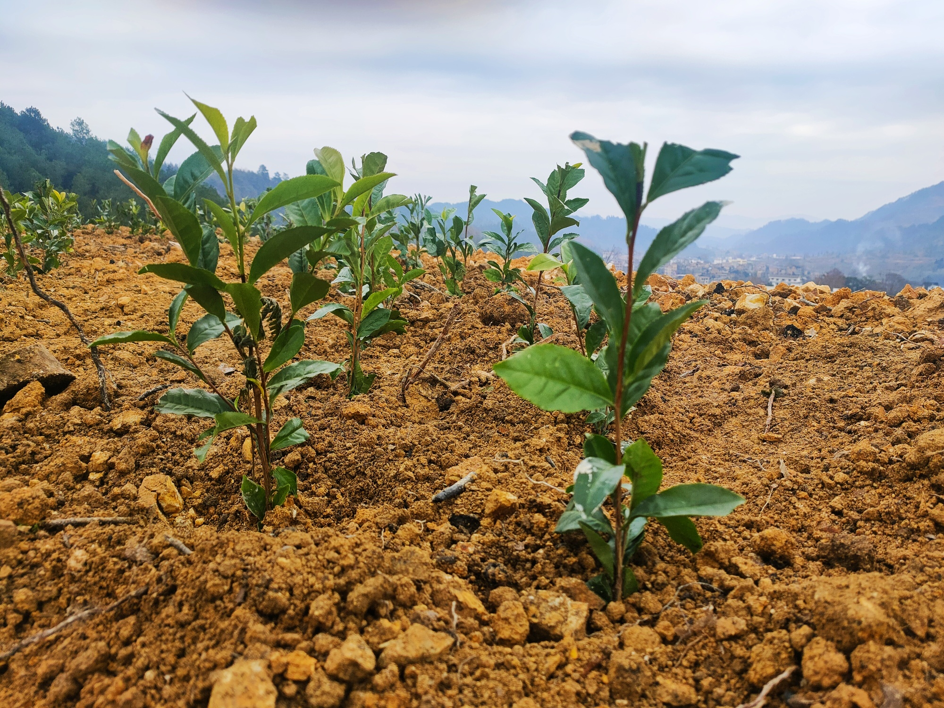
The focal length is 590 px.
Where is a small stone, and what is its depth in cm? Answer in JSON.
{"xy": [415, 646], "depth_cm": 31.3}
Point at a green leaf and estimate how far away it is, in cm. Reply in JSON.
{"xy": [555, 378], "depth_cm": 35.6}
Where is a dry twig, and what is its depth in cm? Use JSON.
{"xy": [428, 356], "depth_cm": 68.8}
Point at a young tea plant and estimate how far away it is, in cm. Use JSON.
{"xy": [627, 367], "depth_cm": 35.7}
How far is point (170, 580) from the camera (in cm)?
36.1
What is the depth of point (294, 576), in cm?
34.6
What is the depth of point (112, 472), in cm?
49.4
